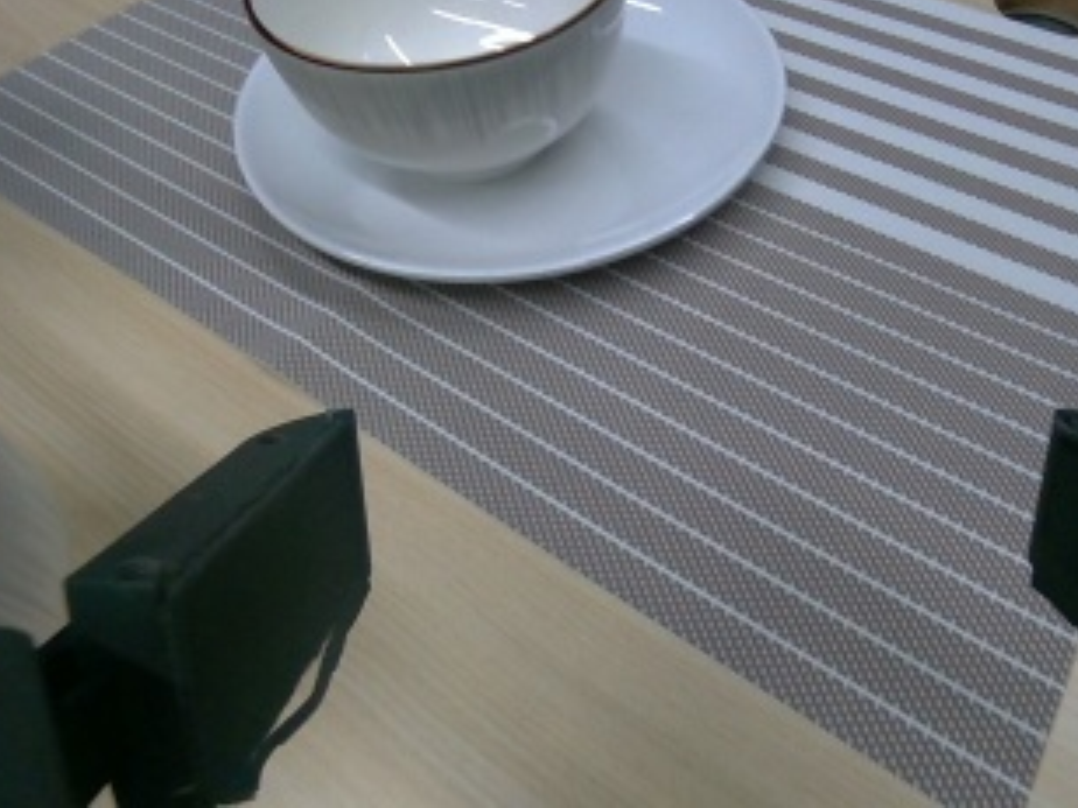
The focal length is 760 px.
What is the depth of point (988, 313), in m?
0.237
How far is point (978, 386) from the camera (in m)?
0.222
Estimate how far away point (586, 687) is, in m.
0.179
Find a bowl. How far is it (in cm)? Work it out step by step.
Position in the image: (439, 64)
Opposite edges: (281, 73), (603, 73)
Span in pixels = 603 - 281 = 322 px
Actual span ≈ 9.2 cm
Distance from the camera = focal length * actual span / span in pixels = 760 * 9.2 / 322 = 21.7 cm
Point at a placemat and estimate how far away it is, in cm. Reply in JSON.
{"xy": [740, 414], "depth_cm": 21.9}
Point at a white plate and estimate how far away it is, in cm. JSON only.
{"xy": [673, 138], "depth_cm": 27.7}
